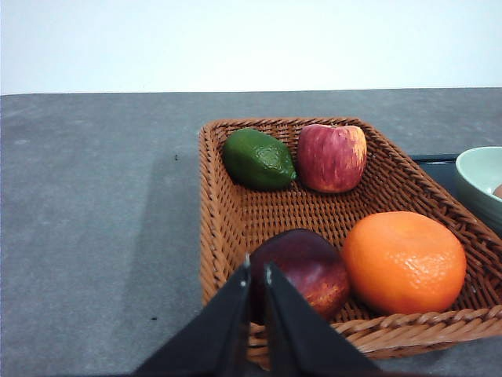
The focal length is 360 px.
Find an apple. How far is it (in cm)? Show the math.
Pixel: (332, 151)
Edge pixels: (297, 157), (366, 160)
Size in the image = sqrt((366 - 297)^2 + (160 - 157)^2) = 69 px
True size: about 6.7 cm
Distance from the camera = focal length * true size / size in the image = 360 * 6.7 / 69 = 35.0 cm
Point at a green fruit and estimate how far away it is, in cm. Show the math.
Pixel: (256, 160)
Edge pixels: (224, 144), (293, 178)
Size in the image = sqrt((293 - 224)^2 + (178 - 144)^2) = 77 px
True size: about 8.1 cm
Distance from the camera = focal length * true size / size in the image = 360 * 8.1 / 77 = 37.9 cm
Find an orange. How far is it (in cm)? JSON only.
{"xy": [406, 265], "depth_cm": 21.3}
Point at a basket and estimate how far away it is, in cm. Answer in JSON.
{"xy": [239, 216], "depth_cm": 33.4}
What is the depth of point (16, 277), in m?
0.281
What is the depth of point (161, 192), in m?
0.392
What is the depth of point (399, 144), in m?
0.524
